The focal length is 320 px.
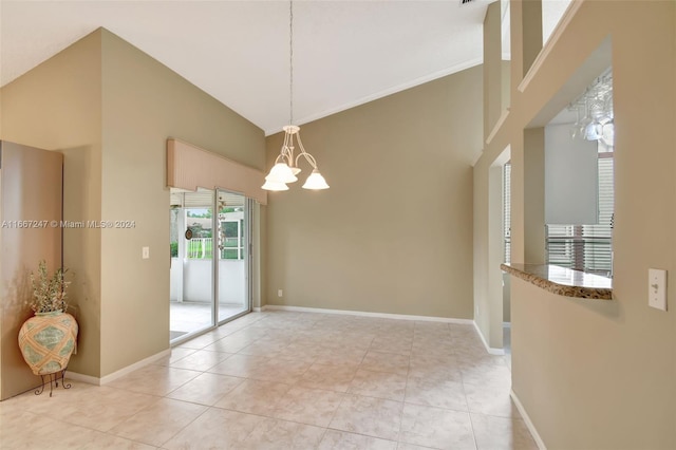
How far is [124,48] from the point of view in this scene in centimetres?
319

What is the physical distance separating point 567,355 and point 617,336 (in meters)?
0.52

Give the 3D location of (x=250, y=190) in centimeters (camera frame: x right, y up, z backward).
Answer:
(-148, 58, -535)

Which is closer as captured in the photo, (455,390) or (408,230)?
(455,390)

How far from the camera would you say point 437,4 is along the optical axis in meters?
3.31

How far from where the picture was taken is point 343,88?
188 inches

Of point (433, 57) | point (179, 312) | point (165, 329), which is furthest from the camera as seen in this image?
point (179, 312)

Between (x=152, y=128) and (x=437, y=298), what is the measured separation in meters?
4.55

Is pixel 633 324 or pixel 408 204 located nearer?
pixel 633 324

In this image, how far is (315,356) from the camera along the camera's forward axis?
3.67 m

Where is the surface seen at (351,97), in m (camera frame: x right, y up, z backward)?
(0.22, 2.08, -5.15)

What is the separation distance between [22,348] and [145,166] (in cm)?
193

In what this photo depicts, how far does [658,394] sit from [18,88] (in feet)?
18.0

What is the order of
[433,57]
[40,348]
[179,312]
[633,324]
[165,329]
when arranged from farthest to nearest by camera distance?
[179,312], [433,57], [165,329], [40,348], [633,324]

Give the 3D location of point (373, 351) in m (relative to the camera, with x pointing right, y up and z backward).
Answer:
(0.43, -1.54, -3.83)

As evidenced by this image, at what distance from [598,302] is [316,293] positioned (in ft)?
15.1

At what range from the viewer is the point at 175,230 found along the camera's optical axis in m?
5.46

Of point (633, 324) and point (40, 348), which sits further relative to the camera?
point (40, 348)

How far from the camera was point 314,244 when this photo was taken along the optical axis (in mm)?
5637

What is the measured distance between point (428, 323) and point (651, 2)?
4523 mm

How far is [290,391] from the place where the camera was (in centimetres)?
284

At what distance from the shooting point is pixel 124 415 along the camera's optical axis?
2.46m

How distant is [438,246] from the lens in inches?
197
